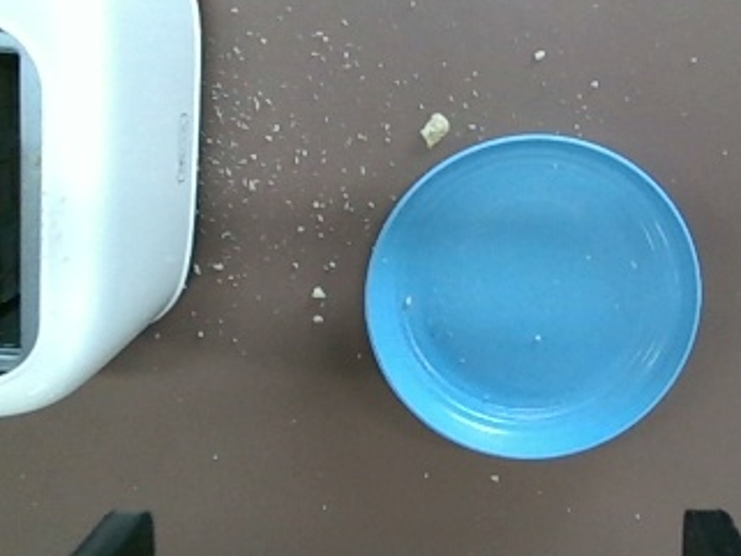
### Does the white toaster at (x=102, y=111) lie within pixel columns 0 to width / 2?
yes

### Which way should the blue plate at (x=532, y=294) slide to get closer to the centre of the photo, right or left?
left

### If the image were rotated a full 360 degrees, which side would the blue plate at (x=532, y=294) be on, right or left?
right

